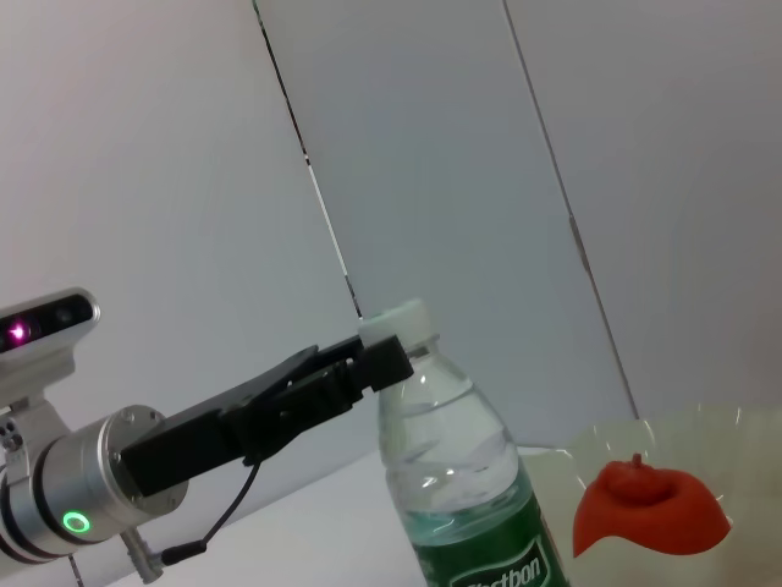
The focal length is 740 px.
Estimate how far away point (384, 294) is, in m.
0.905
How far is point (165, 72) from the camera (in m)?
0.874
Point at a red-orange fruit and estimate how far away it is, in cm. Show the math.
Position in the image: (642, 506)
Edges: (578, 506), (719, 504)
Size in the image = sqrt((719 - 578)**2 + (506 - 504)**2) = 141 px
Actual size ~ 7.7 cm
Depth = focal length * actual size / size in the image = 740 * 7.7 / 141 = 40.4 cm
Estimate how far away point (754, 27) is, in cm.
45.9
